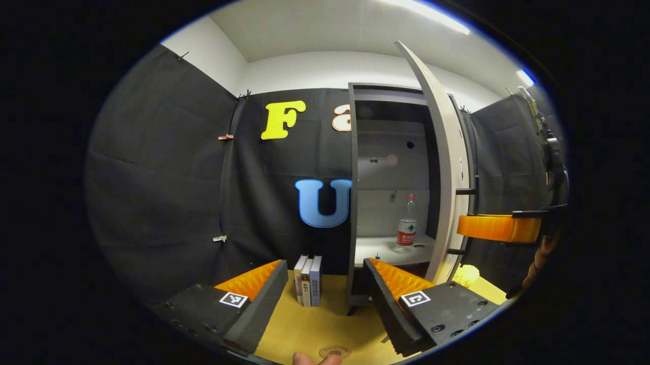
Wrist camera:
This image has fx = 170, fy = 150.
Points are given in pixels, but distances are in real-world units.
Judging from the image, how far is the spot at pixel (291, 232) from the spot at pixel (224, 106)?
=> 103.1 cm
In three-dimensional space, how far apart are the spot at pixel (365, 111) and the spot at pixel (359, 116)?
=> 8.4 cm
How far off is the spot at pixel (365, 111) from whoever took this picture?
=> 56.7 cm
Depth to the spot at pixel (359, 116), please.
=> 65.0 cm
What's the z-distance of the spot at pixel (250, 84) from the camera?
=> 100.1 cm
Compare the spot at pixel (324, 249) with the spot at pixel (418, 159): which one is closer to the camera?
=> the spot at pixel (418, 159)
